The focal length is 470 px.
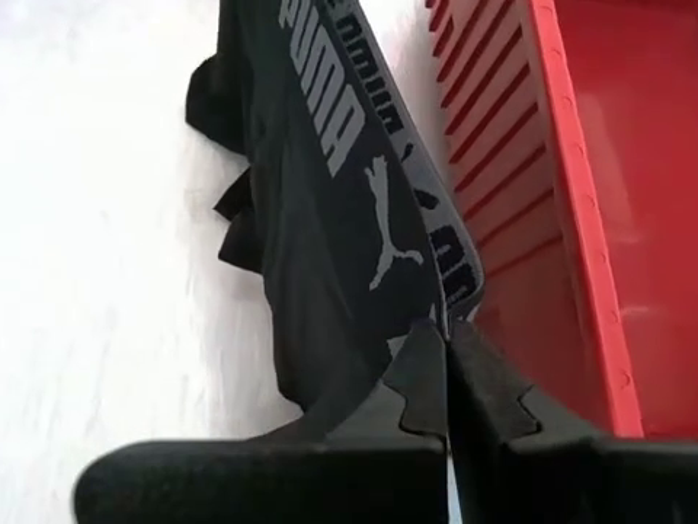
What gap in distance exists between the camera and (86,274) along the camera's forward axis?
1.355 ft

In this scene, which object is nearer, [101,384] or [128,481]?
[128,481]

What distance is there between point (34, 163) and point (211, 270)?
174 millimetres

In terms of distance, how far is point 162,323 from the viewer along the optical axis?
415 mm

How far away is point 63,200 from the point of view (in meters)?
0.427

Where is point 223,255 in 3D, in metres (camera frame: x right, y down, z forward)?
(-0.111, -0.006, 0.434)

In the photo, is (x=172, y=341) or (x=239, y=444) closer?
(x=239, y=444)

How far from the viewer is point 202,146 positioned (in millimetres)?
467

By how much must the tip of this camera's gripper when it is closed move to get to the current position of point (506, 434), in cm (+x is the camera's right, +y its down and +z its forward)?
(-0.1, 0.3, -4.8)

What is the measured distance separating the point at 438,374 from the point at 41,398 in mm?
403

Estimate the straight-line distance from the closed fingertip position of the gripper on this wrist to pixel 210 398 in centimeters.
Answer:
33.9

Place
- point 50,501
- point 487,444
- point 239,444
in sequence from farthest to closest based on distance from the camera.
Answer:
1. point 50,501
2. point 487,444
3. point 239,444

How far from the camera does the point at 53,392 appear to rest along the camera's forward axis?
38.4 cm

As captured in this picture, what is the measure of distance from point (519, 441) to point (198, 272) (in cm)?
40.7

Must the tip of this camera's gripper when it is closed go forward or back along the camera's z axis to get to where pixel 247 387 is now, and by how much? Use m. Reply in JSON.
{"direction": "forward", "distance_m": 0.304}

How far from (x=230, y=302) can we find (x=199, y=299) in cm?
2.6

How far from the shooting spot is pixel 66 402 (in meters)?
0.384

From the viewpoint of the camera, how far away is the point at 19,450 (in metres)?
0.369

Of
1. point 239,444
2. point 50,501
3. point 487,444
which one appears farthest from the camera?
point 50,501

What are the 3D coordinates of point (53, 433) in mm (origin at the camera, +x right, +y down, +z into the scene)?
(-222, 129, 377)

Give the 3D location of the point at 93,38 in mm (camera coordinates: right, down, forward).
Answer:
(-243, -214, 476)

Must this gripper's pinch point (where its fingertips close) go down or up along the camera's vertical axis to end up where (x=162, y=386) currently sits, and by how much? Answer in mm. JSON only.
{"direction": "down", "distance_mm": 83}

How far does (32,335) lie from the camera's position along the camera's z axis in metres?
0.393

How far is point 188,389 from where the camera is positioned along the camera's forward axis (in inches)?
15.86

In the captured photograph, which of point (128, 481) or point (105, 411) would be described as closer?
point (128, 481)

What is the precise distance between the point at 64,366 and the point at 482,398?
0.407 metres

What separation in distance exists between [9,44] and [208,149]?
19.5cm
